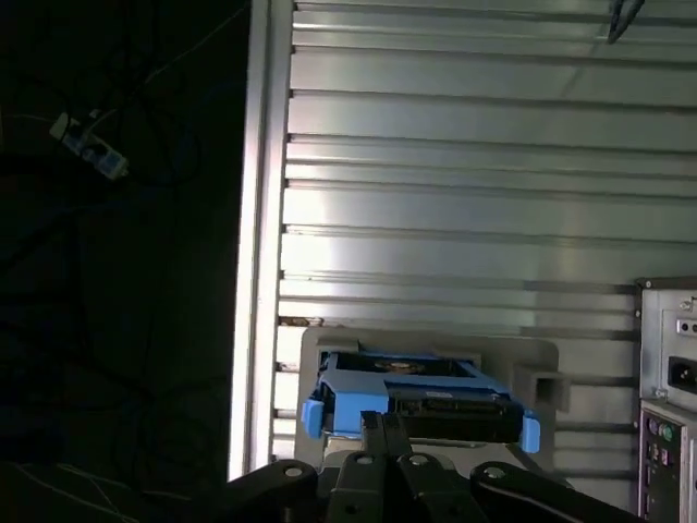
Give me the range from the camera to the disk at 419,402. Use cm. Close to 21.7cm.
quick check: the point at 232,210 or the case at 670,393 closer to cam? The case at 670,393, it seems.
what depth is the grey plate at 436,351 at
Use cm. Somewhere near 35.6cm.
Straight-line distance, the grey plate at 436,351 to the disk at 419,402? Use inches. I'd say 5.7in.
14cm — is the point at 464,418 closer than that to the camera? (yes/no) no
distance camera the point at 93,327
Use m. Somewhere near 1.196m.
